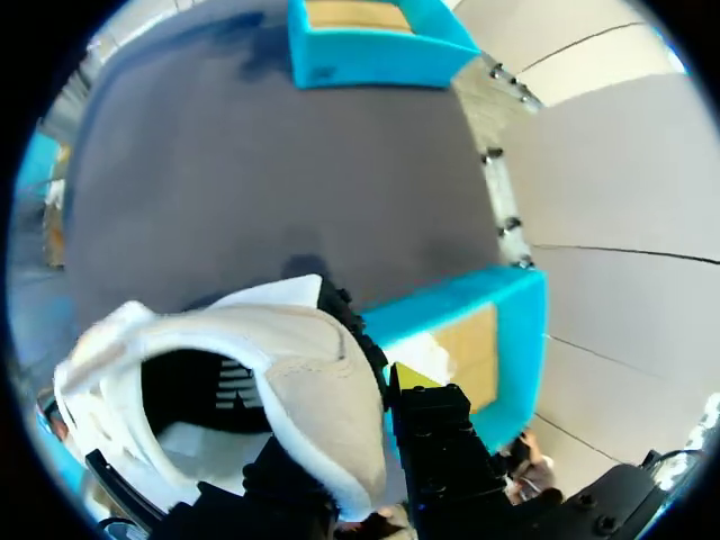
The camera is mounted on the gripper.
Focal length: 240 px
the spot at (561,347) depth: 1387 millimeters.
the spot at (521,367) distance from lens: 406 millimeters.
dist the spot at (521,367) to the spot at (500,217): 1282 millimeters.
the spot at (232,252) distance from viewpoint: 304 millimeters.
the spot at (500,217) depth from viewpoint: 1411 millimeters.
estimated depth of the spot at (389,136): 357 millimeters.
